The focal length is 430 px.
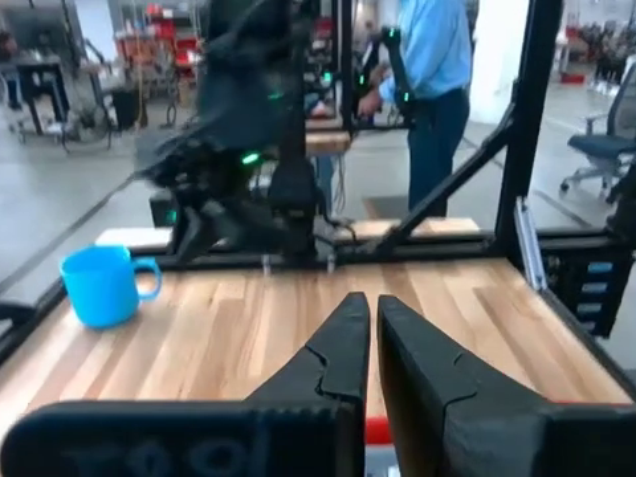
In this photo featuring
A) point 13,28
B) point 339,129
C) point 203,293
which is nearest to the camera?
point 203,293

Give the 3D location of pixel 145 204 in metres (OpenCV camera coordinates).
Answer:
(-1.388, -0.271, 3.518)

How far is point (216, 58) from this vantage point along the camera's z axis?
34.3 cm

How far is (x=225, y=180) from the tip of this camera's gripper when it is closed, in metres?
0.297

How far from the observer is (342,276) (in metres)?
0.703

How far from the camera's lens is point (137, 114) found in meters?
5.395

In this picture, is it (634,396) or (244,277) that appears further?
(244,277)

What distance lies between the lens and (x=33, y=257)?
2.748 m

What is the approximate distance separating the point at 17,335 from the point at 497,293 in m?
0.669

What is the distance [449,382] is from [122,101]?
5.981m

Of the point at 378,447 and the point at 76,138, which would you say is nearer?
the point at 378,447

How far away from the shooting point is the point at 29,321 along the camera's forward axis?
0.598m

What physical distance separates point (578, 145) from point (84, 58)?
5.209 m

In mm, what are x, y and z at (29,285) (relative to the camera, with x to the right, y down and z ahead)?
(-1601, 263, 2443)

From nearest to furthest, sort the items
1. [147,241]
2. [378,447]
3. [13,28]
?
1. [378,447]
2. [147,241]
3. [13,28]

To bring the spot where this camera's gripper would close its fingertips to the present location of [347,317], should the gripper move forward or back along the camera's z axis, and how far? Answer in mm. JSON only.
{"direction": "back", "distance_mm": 20}

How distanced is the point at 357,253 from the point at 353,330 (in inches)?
25.81

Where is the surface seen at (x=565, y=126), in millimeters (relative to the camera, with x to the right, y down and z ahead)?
(2739, -1241, 4613)

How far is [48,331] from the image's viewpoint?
0.598 meters

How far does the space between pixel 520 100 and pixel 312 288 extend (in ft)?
1.400

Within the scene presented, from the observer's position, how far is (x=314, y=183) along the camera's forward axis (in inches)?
26.90

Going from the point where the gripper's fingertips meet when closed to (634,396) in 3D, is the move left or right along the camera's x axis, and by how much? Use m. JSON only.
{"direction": "right", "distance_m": 0.327}

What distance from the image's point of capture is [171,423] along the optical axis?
0.117ft

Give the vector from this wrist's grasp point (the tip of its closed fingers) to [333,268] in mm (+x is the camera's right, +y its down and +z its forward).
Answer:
(11, 30, 611)

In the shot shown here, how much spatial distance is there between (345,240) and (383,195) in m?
2.562

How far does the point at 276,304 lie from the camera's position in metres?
0.638

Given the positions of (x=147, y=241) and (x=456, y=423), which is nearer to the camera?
(x=456, y=423)
